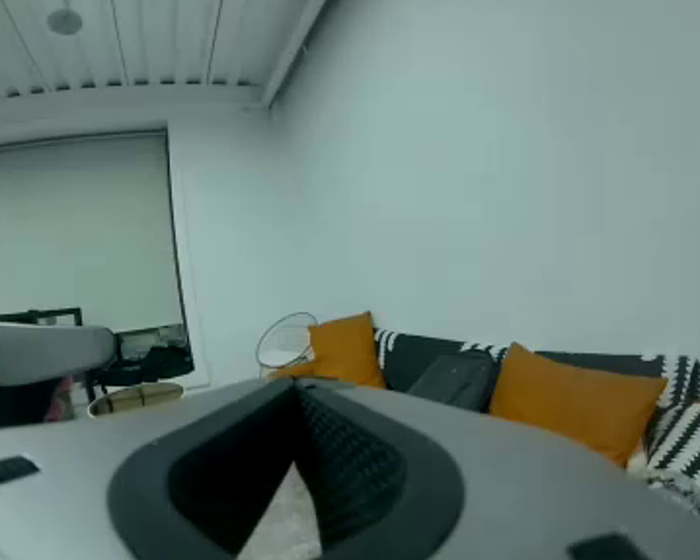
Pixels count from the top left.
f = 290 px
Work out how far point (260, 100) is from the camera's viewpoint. 7.8 feet.
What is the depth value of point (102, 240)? 6.3 feet.
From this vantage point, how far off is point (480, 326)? 4.0 feet.
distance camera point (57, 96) 4.7 feet.
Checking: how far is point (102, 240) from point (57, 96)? 4.5 feet.
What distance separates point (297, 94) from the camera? 6.8 feet.
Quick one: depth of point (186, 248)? 6.9 feet.
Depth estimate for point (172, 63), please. 5.6 feet.
